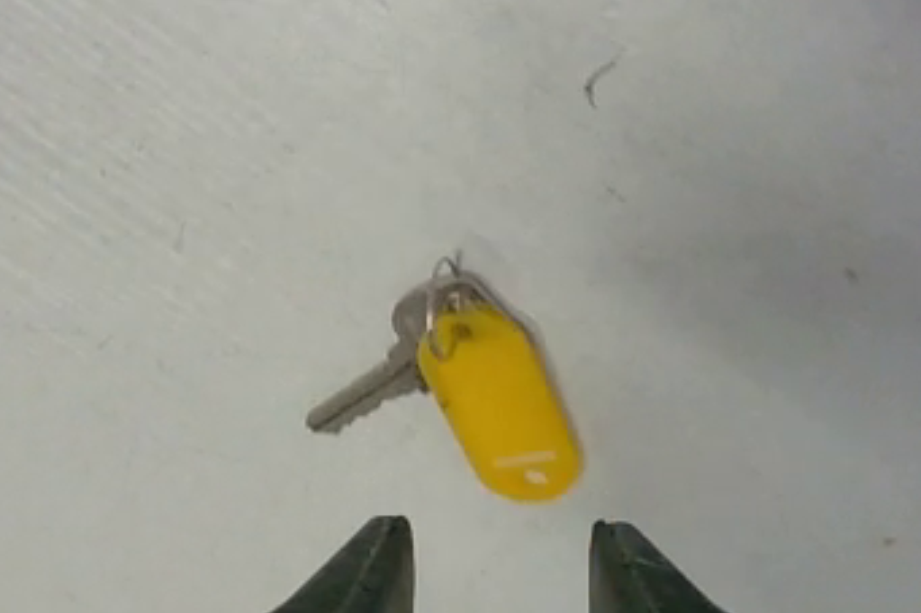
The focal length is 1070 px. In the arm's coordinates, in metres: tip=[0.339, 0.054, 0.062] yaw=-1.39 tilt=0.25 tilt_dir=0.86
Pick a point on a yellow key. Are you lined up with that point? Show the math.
Yellow key: at (479, 360)
Where the gripper would land: (551, 313)
Error right in the image: about -0.013 m
Error up in the image: about -0.009 m
Image right, in the arm's axes = (cos(yaw), sin(yaw)) = (cos(-1.39), sin(-1.39)) = (0.180, -0.984)
Image up, in the arm's axes = (-sin(yaw), cos(yaw)) = (0.984, 0.180)
Move = error right * image right + error up * image up = -0.013 * (0.180, -0.984) + (-0.009) * (0.984, 0.180) = (-0.011, 0.011) m
Goal = tip + move = (0.339, 0.054) + (-0.011, 0.011) = (0.328, 0.065) m
Distance to move = sqrt((-0.011)^2 + 0.011^2) = 0.016 m
Lined up (within 0.02 m)? 0.016 < 0.02, so yes
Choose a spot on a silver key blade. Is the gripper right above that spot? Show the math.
Silver key blade: at (395, 379)
Where the gripper would land: (551, 313)
Error right in the image: about -0.030 m
Error up in the image: about -0.020 m
Image right, in the arm's axes = (cos(yaw), sin(yaw)) = (cos(-1.39), sin(-1.39)) = (0.180, -0.984)
Image up, in the arm's axes = (-sin(yaw), cos(yaw)) = (0.984, 0.180)
Move = error right * image right + error up * image up = -0.030 * (0.180, -0.984) + (-0.020) * (0.984, 0.180) = (-0.025, 0.026) m
Goal = tip + move = (0.339, 0.054) + (-0.025, 0.026) = (0.314, 0.080) m
Distance to move = sqrt((-0.025)^2 + 0.026^2) = 0.036 m
Lined up (within 0.02 m)? 0.036 >= 0.02, so no
